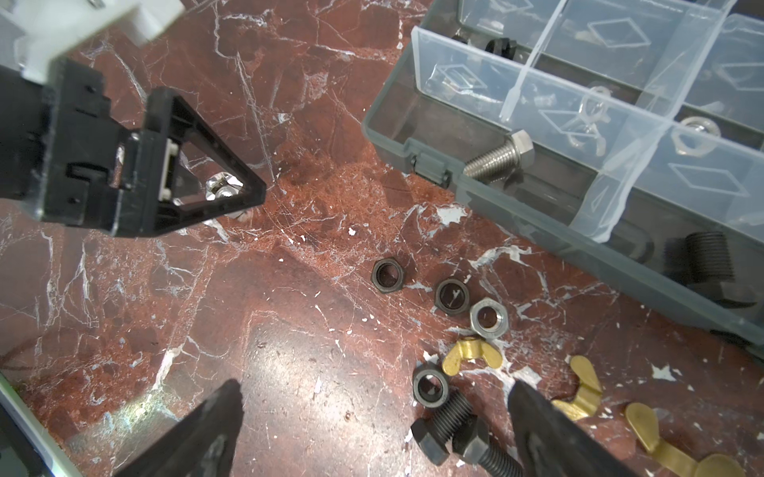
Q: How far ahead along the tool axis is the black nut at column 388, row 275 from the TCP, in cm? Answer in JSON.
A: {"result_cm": 11.1}
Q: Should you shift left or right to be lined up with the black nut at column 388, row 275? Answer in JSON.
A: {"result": "right"}
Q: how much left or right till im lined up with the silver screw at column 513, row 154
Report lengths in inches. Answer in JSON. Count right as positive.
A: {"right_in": 3.9}
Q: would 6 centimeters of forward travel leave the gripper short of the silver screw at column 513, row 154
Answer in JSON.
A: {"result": true}
